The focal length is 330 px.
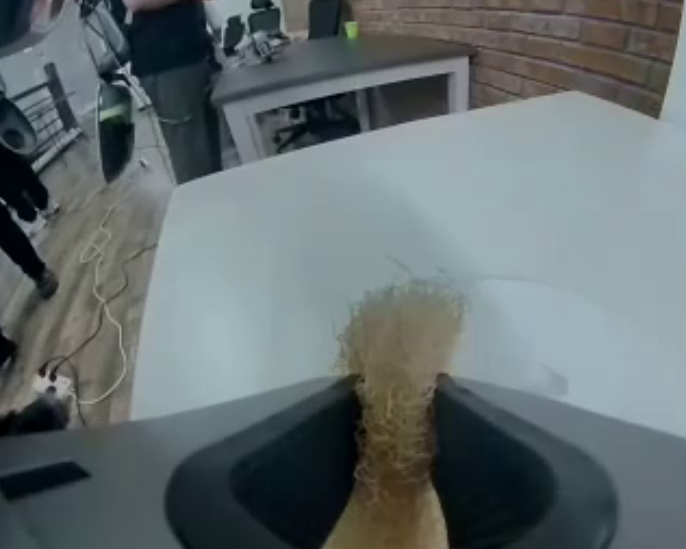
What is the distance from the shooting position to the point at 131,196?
2.224 m

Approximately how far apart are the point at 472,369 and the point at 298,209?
183 mm

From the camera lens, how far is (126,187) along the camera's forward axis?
93.29 inches

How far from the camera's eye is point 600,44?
43.5 cm

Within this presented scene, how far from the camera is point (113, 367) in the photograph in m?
1.140

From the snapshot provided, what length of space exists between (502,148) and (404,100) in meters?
1.352

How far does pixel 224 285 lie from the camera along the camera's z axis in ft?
0.708

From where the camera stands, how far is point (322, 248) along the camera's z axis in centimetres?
22.6

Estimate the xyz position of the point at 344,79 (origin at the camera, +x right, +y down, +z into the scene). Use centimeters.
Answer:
(-1.0, -52.6, 79.2)

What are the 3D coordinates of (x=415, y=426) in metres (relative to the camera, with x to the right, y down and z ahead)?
(0.023, 0.051, 0.105)

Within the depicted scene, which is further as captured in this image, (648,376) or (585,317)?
(585,317)

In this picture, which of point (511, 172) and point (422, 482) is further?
point (511, 172)

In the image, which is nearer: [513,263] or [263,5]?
[513,263]

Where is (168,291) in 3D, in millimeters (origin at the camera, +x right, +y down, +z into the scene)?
(-120, 15, 220)

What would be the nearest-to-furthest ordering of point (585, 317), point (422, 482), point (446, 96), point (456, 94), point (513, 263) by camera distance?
point (422, 482), point (585, 317), point (513, 263), point (456, 94), point (446, 96)

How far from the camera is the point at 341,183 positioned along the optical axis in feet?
0.935

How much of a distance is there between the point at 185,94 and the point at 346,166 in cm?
111.8

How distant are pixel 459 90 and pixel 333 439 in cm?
109.7

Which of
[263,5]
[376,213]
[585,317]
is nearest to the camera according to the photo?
[585,317]

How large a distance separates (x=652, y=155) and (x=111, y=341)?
5.409ft

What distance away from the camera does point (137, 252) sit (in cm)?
166.5

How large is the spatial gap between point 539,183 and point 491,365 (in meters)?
0.176

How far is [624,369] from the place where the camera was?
124mm
